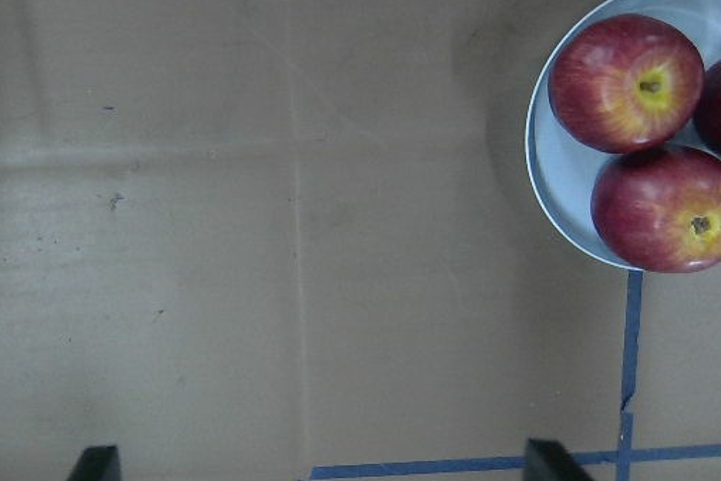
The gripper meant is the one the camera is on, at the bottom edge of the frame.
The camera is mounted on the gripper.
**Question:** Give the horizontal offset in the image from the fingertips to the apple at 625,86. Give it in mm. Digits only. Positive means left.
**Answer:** -181

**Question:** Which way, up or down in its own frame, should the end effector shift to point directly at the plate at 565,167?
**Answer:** up

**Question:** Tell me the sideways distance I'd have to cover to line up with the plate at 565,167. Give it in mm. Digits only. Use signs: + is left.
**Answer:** -180

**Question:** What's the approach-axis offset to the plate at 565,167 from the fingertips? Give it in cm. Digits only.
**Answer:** 28.1

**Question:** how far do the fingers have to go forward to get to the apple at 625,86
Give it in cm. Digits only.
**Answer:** 21.4

